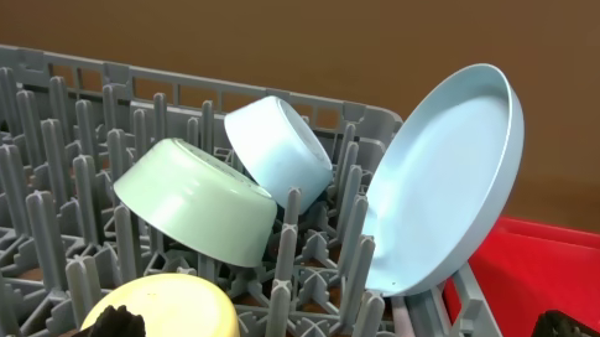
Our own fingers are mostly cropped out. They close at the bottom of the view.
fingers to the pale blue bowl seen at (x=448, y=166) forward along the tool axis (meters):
0.223
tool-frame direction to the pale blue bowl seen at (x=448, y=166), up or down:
down
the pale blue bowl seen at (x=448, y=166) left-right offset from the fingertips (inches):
right: 3.4
